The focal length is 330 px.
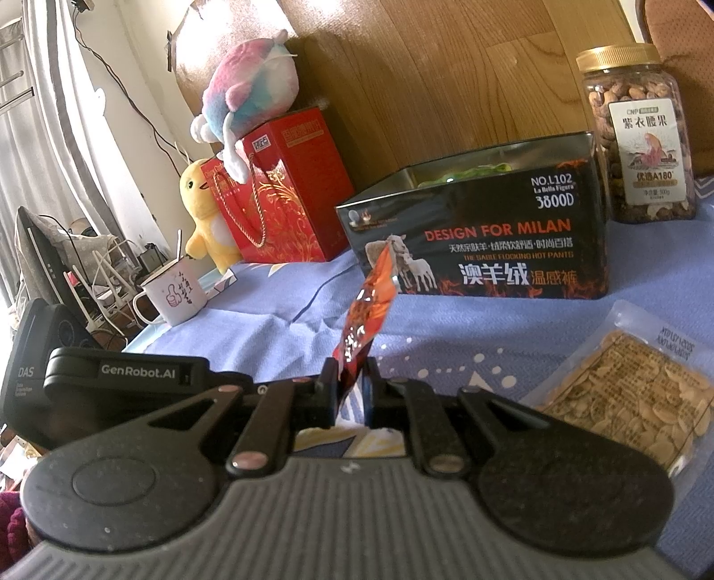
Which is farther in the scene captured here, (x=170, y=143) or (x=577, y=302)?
(x=170, y=143)

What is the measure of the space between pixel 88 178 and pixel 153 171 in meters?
0.424

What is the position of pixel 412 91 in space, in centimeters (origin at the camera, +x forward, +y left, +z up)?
(35.5, -7.8, 24.1)

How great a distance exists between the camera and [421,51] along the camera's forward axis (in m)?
0.313

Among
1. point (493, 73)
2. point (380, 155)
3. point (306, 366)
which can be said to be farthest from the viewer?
point (380, 155)

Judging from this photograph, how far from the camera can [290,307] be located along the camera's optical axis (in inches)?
13.18

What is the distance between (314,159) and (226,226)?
233mm

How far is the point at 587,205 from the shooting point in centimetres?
14.0

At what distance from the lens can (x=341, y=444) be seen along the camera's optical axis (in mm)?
161

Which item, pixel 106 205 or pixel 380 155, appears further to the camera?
pixel 106 205

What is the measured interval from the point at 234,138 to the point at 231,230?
0.619 ft

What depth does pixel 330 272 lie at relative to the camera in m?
0.361

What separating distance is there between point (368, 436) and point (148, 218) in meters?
0.779

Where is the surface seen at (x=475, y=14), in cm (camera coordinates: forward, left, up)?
(24.8, -13.6, 29.3)

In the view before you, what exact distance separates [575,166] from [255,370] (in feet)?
0.871

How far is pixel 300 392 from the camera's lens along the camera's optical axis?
0.091 meters

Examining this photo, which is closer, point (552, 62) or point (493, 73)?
point (552, 62)

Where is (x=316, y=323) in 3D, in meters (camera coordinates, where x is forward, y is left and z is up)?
(0.277, 0.027, -0.030)

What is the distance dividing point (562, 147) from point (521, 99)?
113 millimetres

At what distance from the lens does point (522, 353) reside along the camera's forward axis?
15.6 centimetres

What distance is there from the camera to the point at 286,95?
37.6 cm

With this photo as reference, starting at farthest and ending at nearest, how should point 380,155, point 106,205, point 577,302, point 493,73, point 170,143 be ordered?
point 106,205 > point 170,143 > point 380,155 > point 493,73 > point 577,302

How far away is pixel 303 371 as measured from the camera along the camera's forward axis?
0.230m
